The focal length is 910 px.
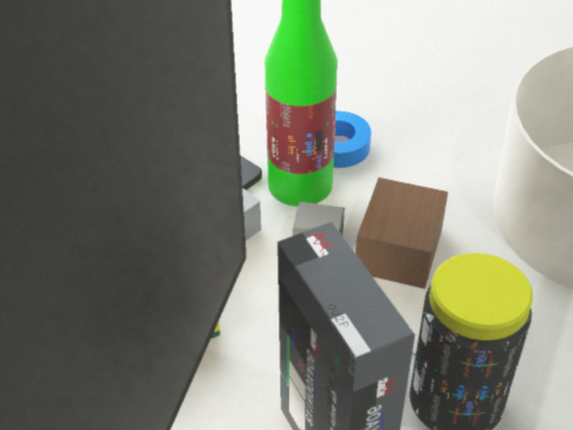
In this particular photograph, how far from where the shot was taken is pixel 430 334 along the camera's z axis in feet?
1.935

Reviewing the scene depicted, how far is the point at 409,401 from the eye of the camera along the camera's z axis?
0.674 m

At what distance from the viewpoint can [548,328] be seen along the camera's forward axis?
0.720 m

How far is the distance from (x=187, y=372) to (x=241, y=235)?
0.109 meters

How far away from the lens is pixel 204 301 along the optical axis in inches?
22.05

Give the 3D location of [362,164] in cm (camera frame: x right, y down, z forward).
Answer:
(7.1, -4.7, 85.7)

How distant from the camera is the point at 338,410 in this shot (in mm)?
537

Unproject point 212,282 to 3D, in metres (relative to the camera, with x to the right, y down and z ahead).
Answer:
(-0.047, 0.043, 0.567)

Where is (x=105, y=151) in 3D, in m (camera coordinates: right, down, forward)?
(-0.074, -0.026, 0.372)

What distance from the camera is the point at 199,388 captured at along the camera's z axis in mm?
682

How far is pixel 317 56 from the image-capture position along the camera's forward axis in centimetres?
71.5

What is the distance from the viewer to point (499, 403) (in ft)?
2.048

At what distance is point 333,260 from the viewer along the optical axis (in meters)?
0.527

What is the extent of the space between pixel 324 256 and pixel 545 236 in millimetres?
275
